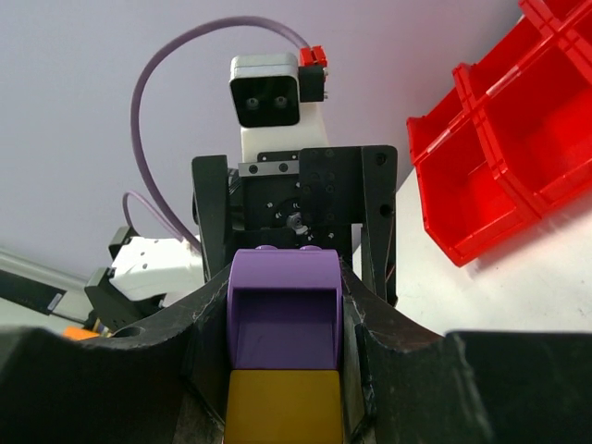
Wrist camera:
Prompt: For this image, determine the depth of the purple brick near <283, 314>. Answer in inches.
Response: 4.2 in

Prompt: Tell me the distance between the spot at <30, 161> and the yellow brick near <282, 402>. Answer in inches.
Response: 31.8 in

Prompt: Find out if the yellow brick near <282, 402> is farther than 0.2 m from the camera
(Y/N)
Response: N

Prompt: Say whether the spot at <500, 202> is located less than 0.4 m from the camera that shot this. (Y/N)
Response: N

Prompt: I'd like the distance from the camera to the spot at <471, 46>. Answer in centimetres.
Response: 68.1 cm

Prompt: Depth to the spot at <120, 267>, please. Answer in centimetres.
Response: 41.9 cm

